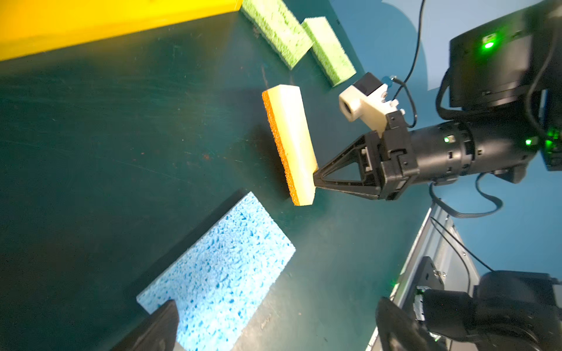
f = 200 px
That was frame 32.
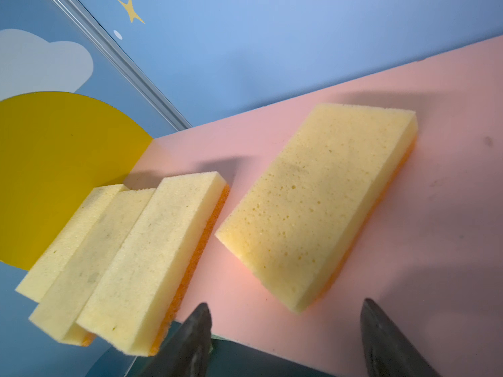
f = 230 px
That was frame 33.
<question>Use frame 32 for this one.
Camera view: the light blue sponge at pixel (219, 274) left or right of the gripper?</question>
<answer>Left.</answer>
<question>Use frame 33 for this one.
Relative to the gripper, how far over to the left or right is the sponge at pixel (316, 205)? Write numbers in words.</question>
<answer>Two centimetres right.</answer>
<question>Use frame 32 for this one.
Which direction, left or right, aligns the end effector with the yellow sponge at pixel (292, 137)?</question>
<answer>Right.</answer>
